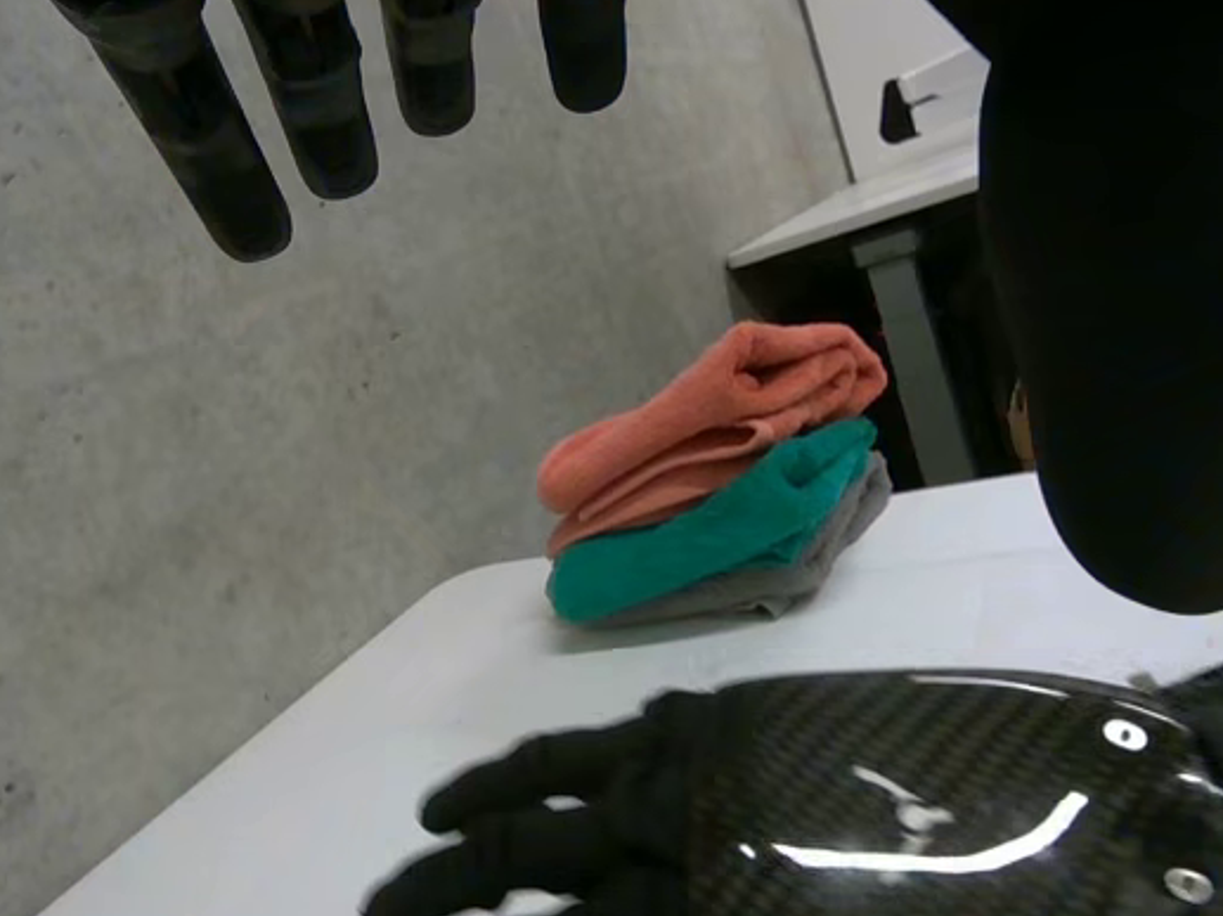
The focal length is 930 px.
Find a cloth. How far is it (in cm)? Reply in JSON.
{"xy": [772, 382], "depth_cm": 58.2}
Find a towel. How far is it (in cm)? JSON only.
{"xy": [767, 590], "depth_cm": 58.4}
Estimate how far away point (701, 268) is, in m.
1.64
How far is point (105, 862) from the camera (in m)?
0.61
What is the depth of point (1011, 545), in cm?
57.3
